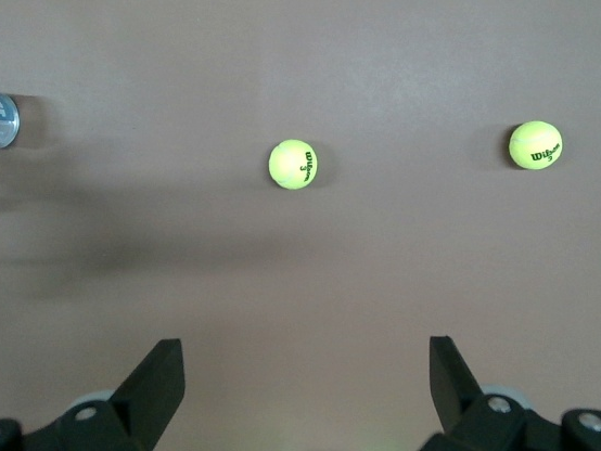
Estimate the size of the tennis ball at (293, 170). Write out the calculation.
Physical size ≈ 6.6 cm
Edge pixels: (293, 140), (293, 189)
Apparent size = 189 - 140 = 49 px
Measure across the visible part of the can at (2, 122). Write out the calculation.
Physical size ≈ 7.5 cm
Edge pixels: (2, 93), (2, 147)
Apparent size = 147 - 93 = 54 px
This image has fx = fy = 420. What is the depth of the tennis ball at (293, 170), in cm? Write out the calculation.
Distance = focal length * physical size / apparent size = 420 * 6.6 / 49 = 56.6 cm
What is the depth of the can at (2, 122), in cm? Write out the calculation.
Distance = focal length * physical size / apparent size = 420 * 7.5 / 54 = 58.3 cm
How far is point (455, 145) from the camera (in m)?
0.619
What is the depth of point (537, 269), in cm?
65.1
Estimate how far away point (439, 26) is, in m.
0.593
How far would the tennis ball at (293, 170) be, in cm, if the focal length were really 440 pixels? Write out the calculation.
Distance = focal length * physical size / apparent size = 440 * 6.6 / 49 = 59.3 cm
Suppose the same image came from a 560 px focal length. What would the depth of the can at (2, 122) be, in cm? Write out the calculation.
Distance = focal length * physical size / apparent size = 560 * 7.5 / 54 = 77.8 cm
